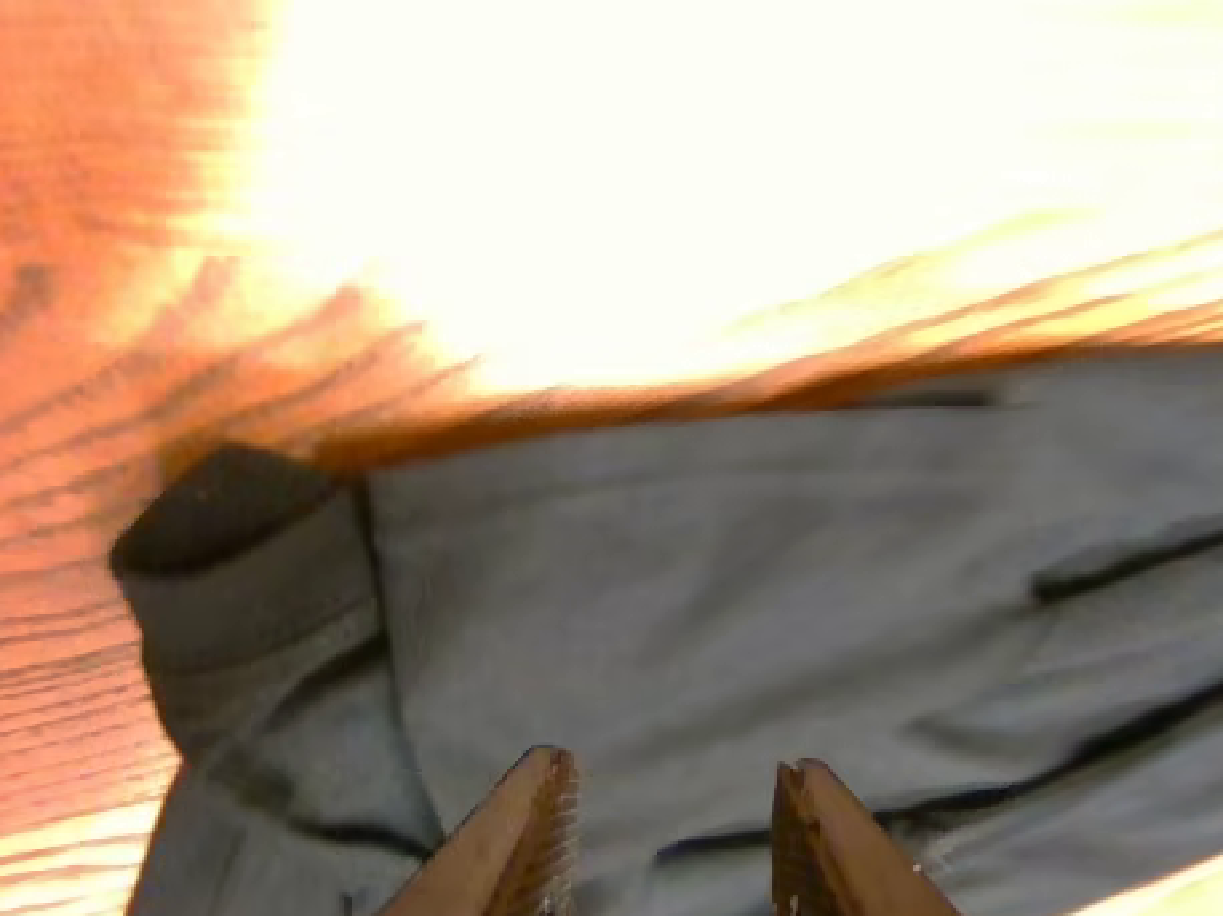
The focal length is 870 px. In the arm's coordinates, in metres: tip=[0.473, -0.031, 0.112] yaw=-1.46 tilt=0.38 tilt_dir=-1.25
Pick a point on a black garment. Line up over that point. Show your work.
Black garment: at (1120, 596)
Spot straight below the gripper: (498, 466)
Error right in the image ≈ 0.194 m
Error up in the image ≈ -0.069 m
Image right, in the arm's axes = (cos(yaw), sin(yaw)) = (cos(-1.46), sin(-1.46)) = (0.111, -0.994)
Image up, in the arm's axes = (-sin(yaw), cos(yaw)) = (0.994, 0.111)
Move = error right × image right + error up × image up = 0.194 × (0.111, -0.994) + (-0.069) × (0.994, 0.111) = (-0.047, -0.200) m
Goal = tip + move = (0.473, -0.031) + (-0.047, -0.200) = (0.426, -0.231) m
Distance to move = √((-0.047)² + (-0.200)²) = 0.205 m
Lined up already (within 0.02 m)? 0.205 ≥ 0.02, so no
